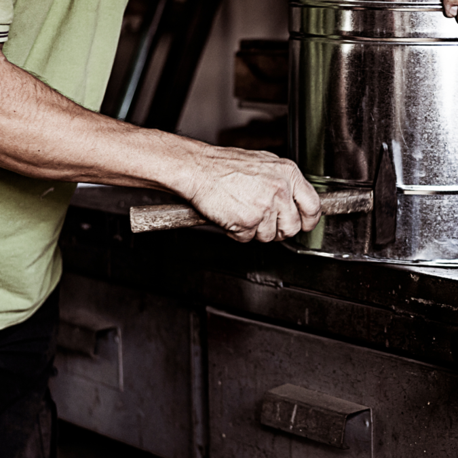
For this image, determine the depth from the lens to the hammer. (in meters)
1.27 meters.
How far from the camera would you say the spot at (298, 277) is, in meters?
1.47 meters.
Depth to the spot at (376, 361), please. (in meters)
1.41 meters.
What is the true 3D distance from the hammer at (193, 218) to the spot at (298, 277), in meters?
0.24 meters.
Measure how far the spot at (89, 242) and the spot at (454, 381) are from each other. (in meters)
0.66 meters.
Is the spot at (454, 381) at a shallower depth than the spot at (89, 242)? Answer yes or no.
Yes.
